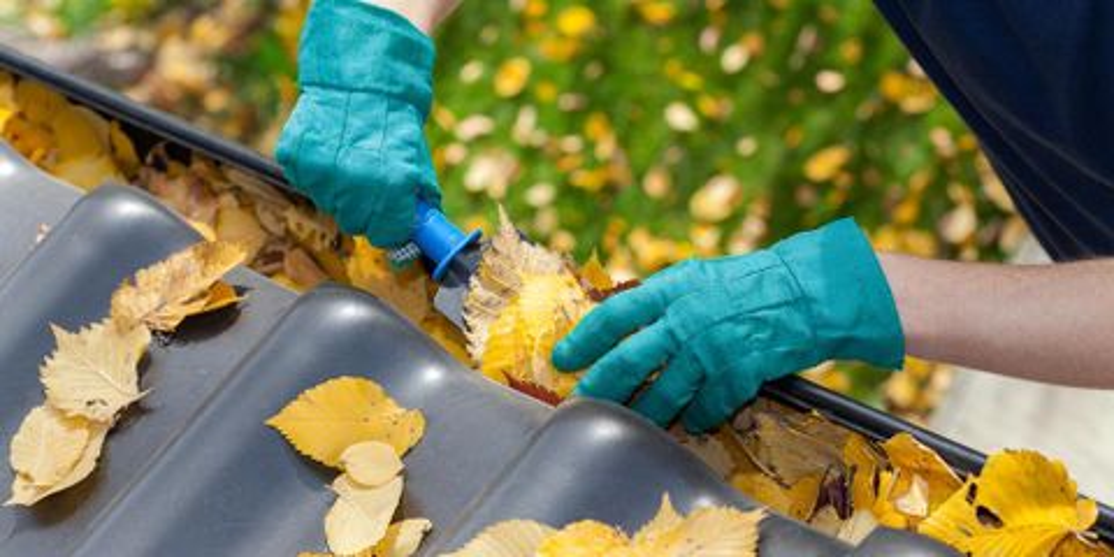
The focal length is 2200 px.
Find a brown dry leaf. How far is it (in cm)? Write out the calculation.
Position in the image: (523, 312)
Opposite edges: (504, 212), (527, 381)
Size in pixels = sqrt((527 - 504)^2 + (381 - 212)^2) = 171 px
Real size: about 10.4 cm
Distance = focal length * real size / size in pixels = 2200 * 10.4 / 171 = 133.8 cm
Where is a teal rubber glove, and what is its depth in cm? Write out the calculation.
Position in the image: (739, 326)
Opposite edges: (558, 367), (887, 284)
Size in pixels = sqrt((887 - 558)^2 + (367 - 284)^2) = 339 px
Real size: about 21.0 cm
Distance = focal length * real size / size in pixels = 2200 * 21.0 / 339 = 136.3 cm
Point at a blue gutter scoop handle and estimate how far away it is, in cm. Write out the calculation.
Position in the image: (439, 237)
Opposite edges: (418, 200), (451, 263)
Size in pixels = sqrt((451 - 418)^2 + (263 - 200)^2) = 71 px
Real size: about 4.5 cm
Distance = focal length * real size / size in pixels = 2200 * 4.5 / 71 = 139.4 cm
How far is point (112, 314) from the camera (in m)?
1.300
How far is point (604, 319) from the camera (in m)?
1.315
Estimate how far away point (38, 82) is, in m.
1.499
